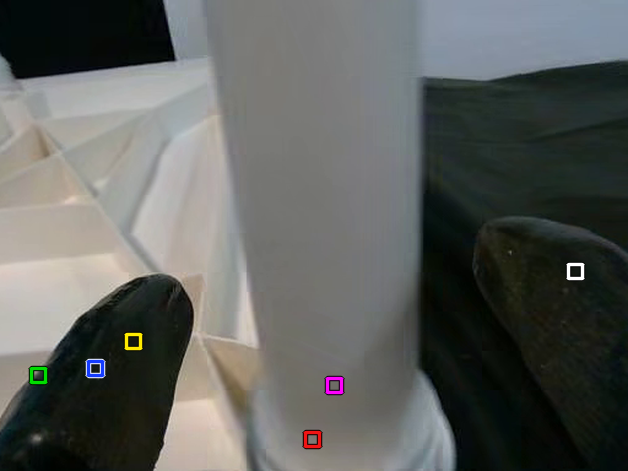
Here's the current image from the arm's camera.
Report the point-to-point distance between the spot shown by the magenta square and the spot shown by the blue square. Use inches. 2.2
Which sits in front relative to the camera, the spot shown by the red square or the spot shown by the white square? spot shown by the white square
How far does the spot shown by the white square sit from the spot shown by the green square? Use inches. 3.0
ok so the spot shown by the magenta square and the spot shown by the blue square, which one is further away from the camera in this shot spot shown by the magenta square
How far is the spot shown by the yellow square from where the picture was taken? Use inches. 3.0
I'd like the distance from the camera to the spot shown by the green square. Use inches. 2.6
